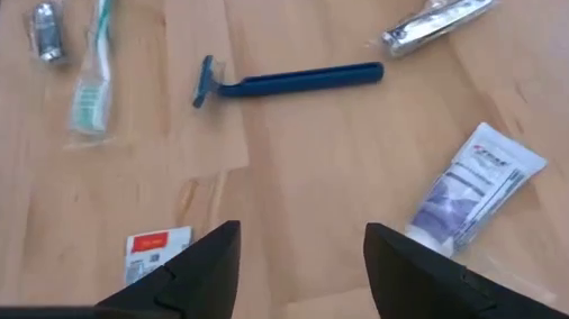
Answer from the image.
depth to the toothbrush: 26 cm
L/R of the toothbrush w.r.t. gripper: left
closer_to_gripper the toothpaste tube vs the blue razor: the toothpaste tube
